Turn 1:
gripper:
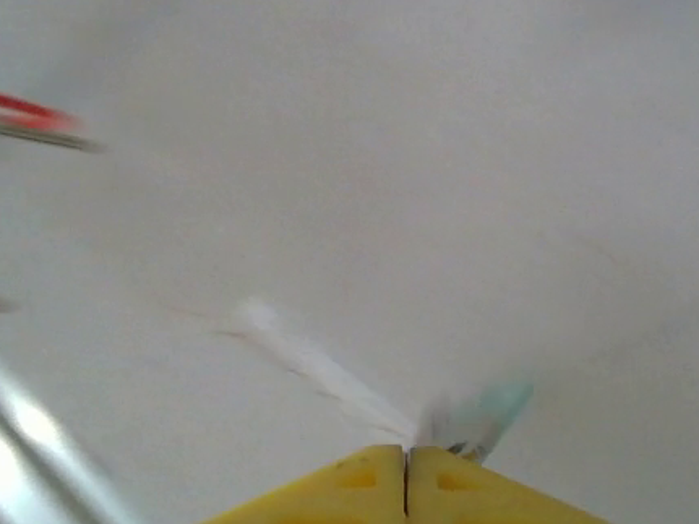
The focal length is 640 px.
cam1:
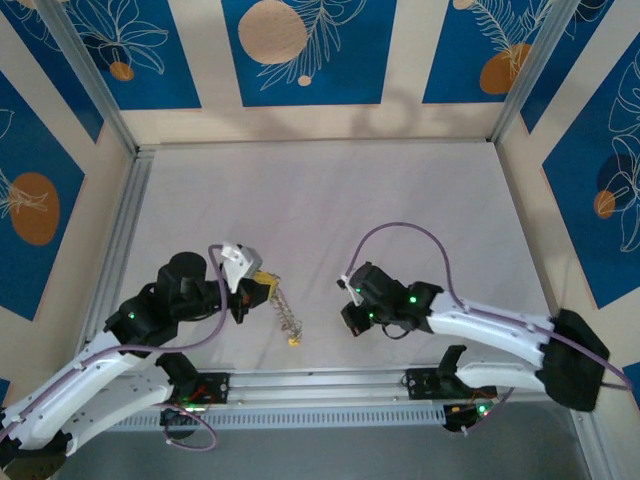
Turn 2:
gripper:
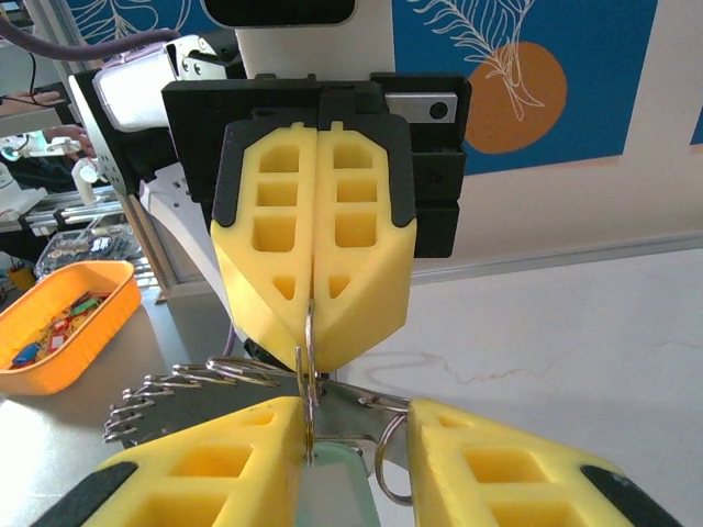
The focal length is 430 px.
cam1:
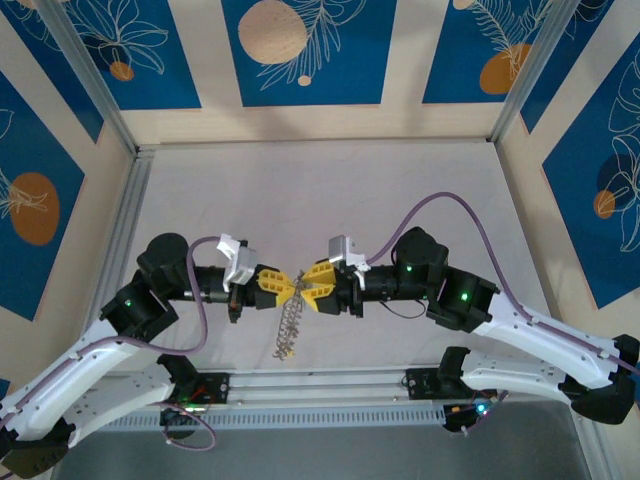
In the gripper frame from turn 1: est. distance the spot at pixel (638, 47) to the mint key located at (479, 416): 9.8 centimeters
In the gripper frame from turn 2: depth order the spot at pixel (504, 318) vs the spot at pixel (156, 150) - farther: the spot at pixel (504, 318)
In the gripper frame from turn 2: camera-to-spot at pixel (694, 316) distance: 56.3 centimeters
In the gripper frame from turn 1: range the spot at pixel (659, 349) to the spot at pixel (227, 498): 12.4 centimeters
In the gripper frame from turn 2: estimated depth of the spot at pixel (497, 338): 57.5 centimeters
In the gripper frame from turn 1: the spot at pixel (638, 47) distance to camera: 14.6 centimeters
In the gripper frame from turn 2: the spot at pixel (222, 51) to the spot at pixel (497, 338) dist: 48.1 centimeters
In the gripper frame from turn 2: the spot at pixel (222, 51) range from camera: 24.3 centimeters
